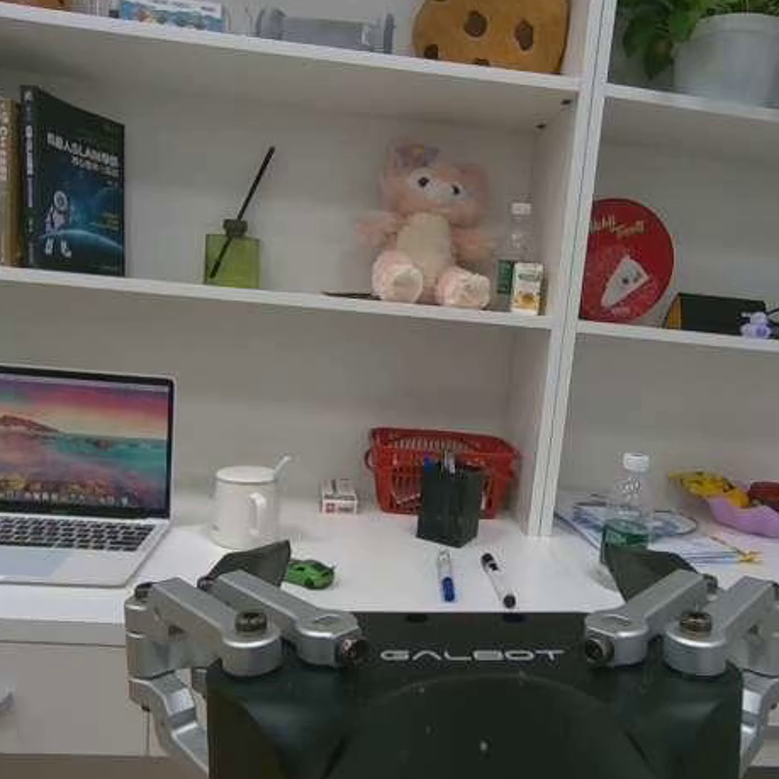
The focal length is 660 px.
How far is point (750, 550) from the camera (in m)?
1.04
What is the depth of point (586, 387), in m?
1.22
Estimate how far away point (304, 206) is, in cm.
112.6
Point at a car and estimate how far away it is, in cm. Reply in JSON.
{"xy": [309, 574], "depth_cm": 75.7}
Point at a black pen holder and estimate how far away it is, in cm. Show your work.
Location: (448, 516)
Edges: (420, 503), (481, 508)
Size in pixels = √((481 - 420)² + (508 - 503)²) = 61 px
Real size ≈ 9.2 cm
Depth = focal length × real size / size in pixels = 660 × 9.2 / 61 = 99.5 cm
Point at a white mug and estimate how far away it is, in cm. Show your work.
Location: (245, 503)
Edges: (214, 501), (279, 505)
Size in pixels = √((279 - 214)² + (505 - 501)²) = 65 px
Real size ≈ 8.2 cm
Depth = focal length × real size / size in pixels = 660 × 8.2 / 65 = 83.3 cm
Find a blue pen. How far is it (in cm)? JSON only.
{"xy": [445, 554], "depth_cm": 89.7}
